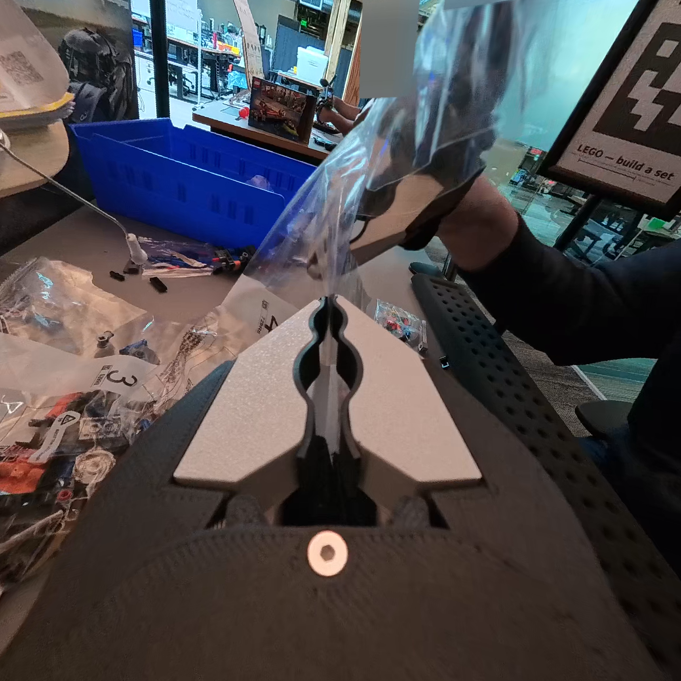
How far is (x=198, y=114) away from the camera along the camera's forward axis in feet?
4.57

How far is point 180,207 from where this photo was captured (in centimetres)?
41.8

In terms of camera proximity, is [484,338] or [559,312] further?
[484,338]

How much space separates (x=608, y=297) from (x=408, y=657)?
1.504 ft

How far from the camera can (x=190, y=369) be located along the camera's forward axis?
26.8 cm

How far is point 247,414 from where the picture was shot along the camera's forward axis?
77 millimetres

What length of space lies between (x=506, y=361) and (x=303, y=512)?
12.04 inches

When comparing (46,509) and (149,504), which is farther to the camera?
(46,509)

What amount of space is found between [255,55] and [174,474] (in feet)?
7.85

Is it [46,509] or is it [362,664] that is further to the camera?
[46,509]

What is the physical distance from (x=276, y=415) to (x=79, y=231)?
18.44 inches

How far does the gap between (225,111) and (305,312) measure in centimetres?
199.0

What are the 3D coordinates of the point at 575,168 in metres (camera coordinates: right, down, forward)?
(0.464, -0.342, 0.642)

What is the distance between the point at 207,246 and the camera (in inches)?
17.38

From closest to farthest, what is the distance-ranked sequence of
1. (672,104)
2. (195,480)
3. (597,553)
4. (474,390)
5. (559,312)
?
(195,480), (597,553), (474,390), (559,312), (672,104)

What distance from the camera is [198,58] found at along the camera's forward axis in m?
4.31

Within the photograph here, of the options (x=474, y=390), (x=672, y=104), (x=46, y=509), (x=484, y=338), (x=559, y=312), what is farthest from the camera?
(x=672, y=104)

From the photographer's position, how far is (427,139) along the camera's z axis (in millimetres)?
203

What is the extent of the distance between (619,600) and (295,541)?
11.17 inches

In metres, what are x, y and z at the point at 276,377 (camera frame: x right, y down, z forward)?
(-0.018, 0.010, 0.088)

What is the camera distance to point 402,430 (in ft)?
0.24

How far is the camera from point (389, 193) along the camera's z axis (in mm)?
213

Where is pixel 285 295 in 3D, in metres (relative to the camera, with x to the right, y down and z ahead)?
(-0.031, -0.025, 0.173)
